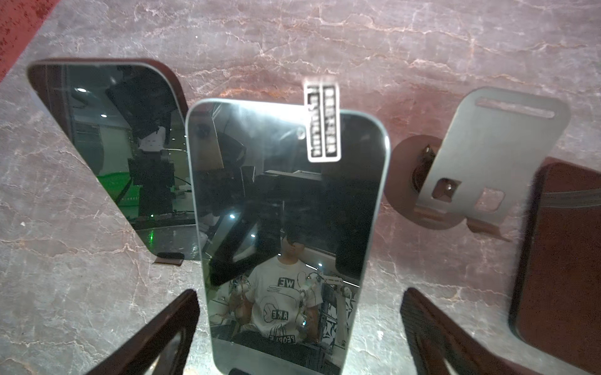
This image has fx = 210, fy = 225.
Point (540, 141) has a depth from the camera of 12.5 cm.
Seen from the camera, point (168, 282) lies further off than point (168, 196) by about 6.7 cm.
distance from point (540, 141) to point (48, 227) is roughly 43.6 cm
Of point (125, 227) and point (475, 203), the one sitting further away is point (125, 227).
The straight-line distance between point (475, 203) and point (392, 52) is 17.7 cm.
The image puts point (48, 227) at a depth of 23.1 cm.
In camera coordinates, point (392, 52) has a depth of 23.7 cm.
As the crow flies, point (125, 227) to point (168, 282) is 7.4 cm.
